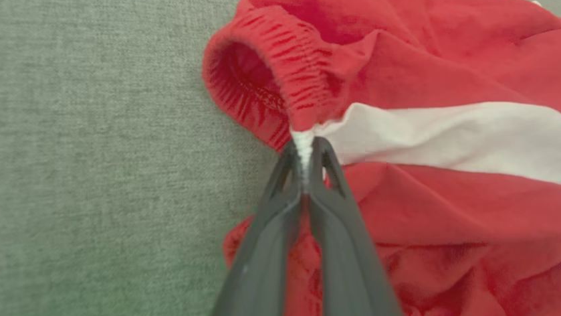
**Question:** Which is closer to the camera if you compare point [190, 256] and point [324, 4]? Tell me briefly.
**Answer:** Point [190, 256], it seems.

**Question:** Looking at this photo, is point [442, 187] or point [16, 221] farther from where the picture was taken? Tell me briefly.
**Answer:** Point [442, 187].

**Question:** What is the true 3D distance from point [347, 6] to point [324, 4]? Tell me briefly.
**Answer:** They're about 10 millimeters apart.

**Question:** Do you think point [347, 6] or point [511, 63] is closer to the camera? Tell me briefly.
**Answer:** Point [347, 6] is nearer.

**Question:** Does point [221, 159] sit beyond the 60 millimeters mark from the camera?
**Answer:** Yes

